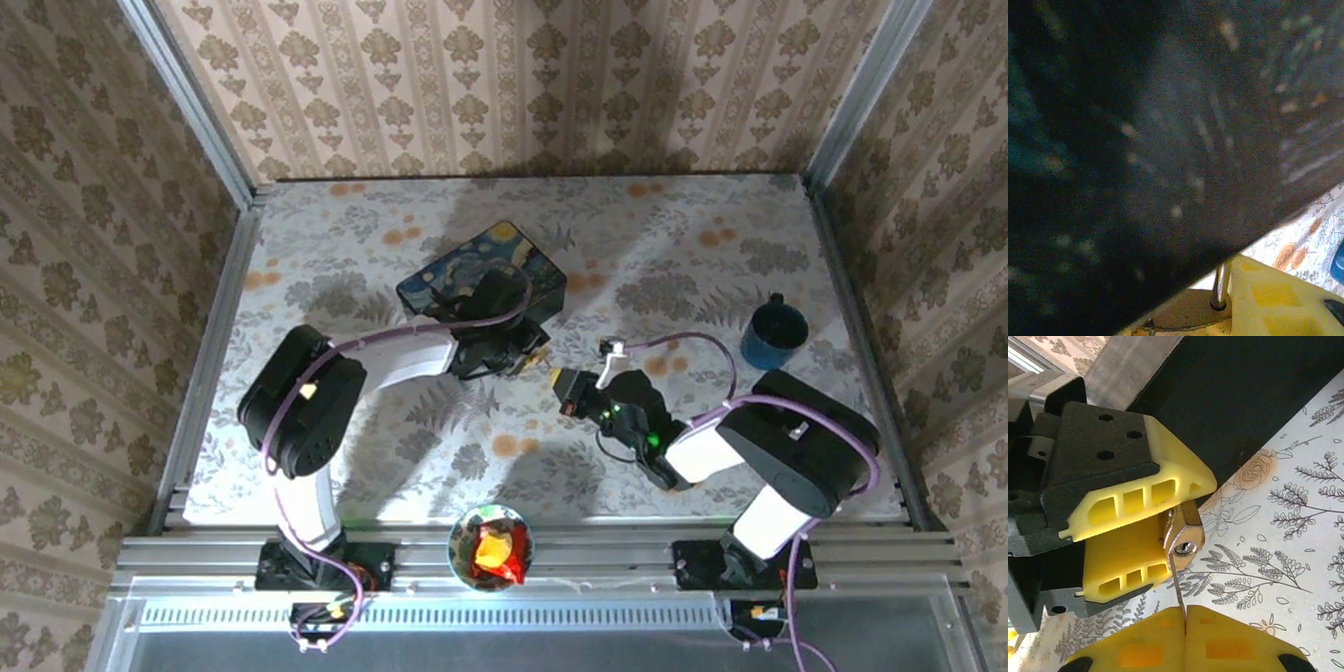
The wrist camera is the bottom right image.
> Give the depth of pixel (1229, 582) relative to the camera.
Roughly 17.0 cm from the viewpoint.
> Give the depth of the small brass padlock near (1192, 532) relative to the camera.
Roughly 11.7 cm from the viewpoint.
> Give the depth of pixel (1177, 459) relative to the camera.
Roughly 10.8 cm from the viewpoint.
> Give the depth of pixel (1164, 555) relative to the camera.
Roughly 13.3 cm from the viewpoint.
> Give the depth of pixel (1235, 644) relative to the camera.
Roughly 7.1 cm from the viewpoint.
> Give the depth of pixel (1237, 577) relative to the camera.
Roughly 16.7 cm from the viewpoint.
